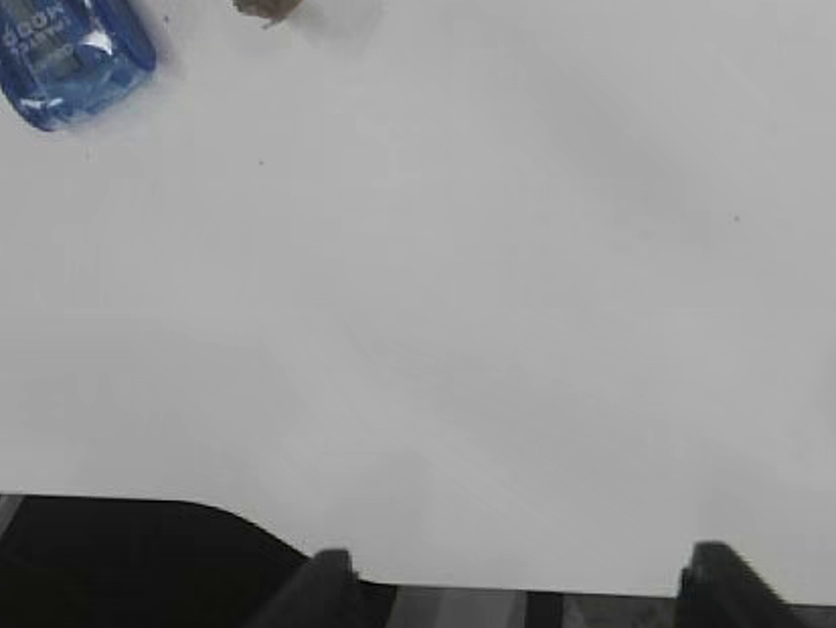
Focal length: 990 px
<question>Where does the blue pencil sharpener near (61, 39) sit, left or right, with respect to the gripper?</question>
<answer>left</answer>
<question>Would a 7 cm advance of the TCP along its approach vector fall short of the blue pencil sharpener near (61, 39)? Return a boolean.</question>
<answer>true</answer>
<question>Please tell me if, in the camera image, the end effector must shift up or down to be aimed at the blue pencil sharpener near (61, 39).</question>
<answer>up</answer>
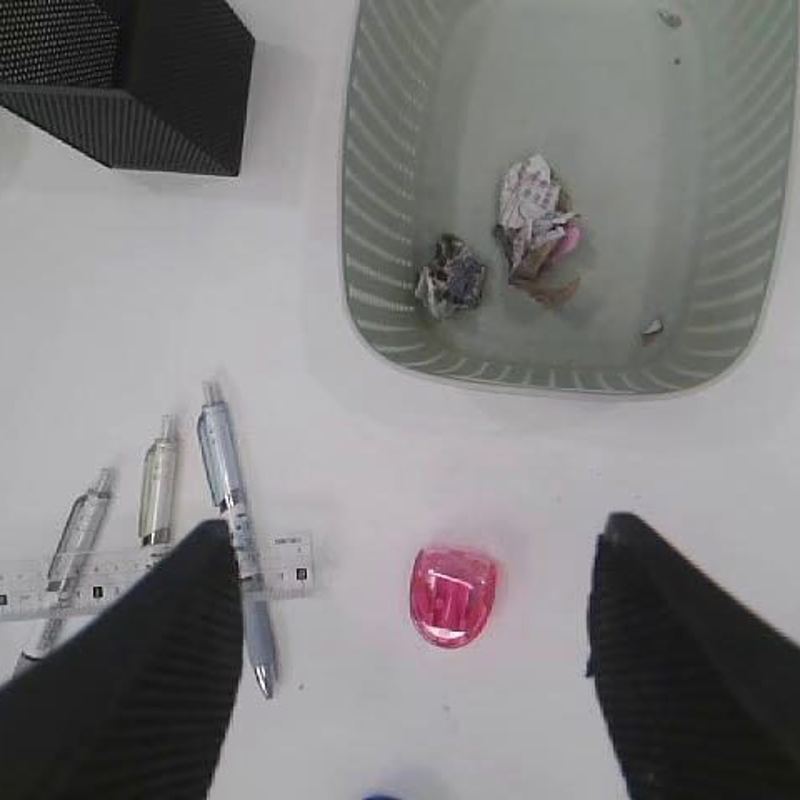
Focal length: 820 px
<question>Where does the pink sharpener near (454, 582) sit, left or right, with respect to the gripper?</question>
<answer>right</answer>
<question>Would a 38 cm advance of the TCP along its approach vector fall short of the grey pen near (217, 437)? Return a boolean.</question>
<answer>false</answer>
<question>Please tell me if, in the camera image, the end effector must shift up or down to be aimed at the pink sharpener near (454, 582).</question>
<answer>down</answer>
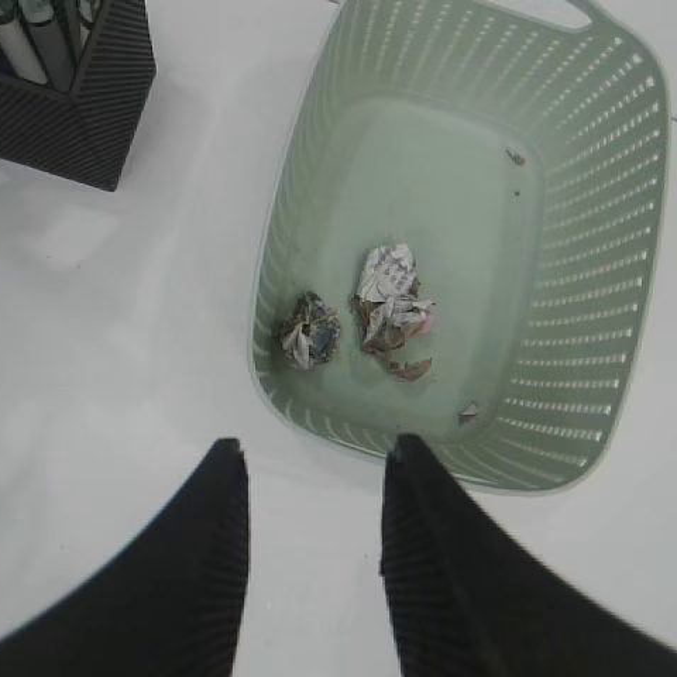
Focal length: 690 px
<question>Where does the basket near (481, 134) sit, left or right, with respect to the gripper?</question>
<answer>right</answer>
<question>Would a 10 cm advance of the TCP along its approach vector fall short of the pen holder near (74, 134)? Return a boolean.</question>
<answer>true</answer>
<question>Please tell me if, in the camera image, the end effector must shift up or down to be aimed at the pen holder near (74, 134).</question>
<answer>up</answer>
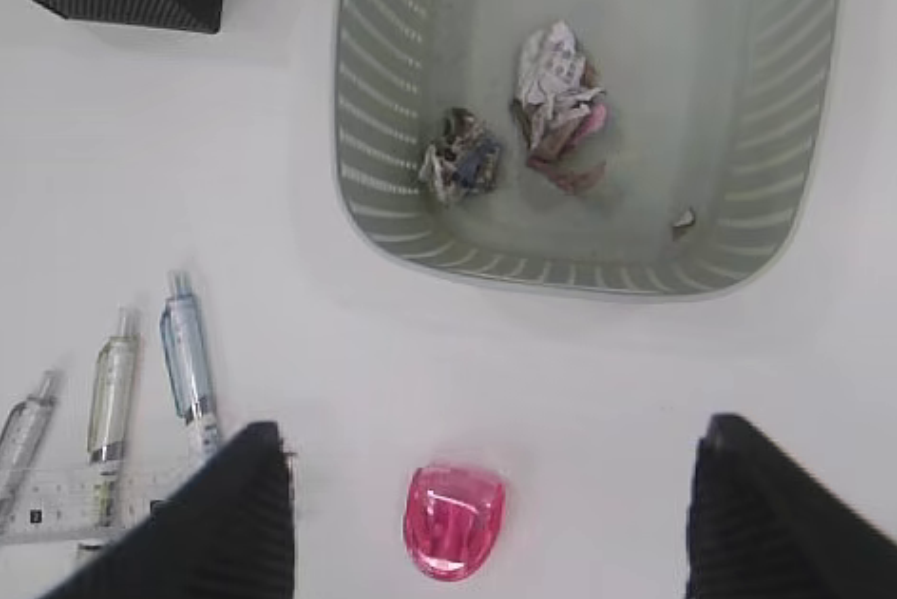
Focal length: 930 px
<question>Where does the grey pen near (27, 423) sit, left or right, with respect to the gripper?</question>
<answer>left</answer>
<question>Would a 9 cm advance of the TCP along its approach vector fall short of the pink sharpener near (455, 502)? Return a boolean.</question>
<answer>true</answer>
<question>Please tell me if, in the camera image, the end effector must shift up or down to be aimed at the pink sharpener near (455, 502).</question>
<answer>down</answer>
